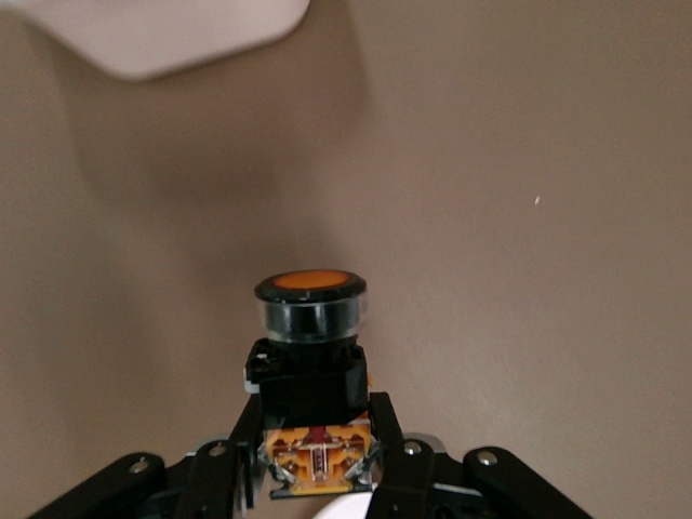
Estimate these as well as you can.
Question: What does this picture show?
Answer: A black push-button-like part with an orange top and a clear housing is held between black gripper fingers above a plain brownish surface.

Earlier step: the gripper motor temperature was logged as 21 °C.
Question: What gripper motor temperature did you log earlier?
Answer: The gripper motor temperature was logged as 21 °C.

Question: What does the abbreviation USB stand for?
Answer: Universal Serial Bus

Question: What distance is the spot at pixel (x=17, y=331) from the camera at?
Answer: Approximately 342 mm

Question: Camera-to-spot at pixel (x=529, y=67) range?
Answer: Approximately 342 mm

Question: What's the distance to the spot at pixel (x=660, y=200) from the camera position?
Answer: Approximately 329 mm

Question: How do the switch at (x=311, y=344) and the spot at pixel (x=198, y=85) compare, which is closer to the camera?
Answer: The switch at (x=311, y=344)

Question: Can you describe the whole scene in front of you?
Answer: My black gripper fingers come in from the bottom of the view and meet around a part with a round orange top, a black body and a see-through lower section with orange pieces inside. Behind it is a plain brownish surface with soft shadows and a tiny pale speck. A blurry, pale object with rounded corners pokes in at the top left.

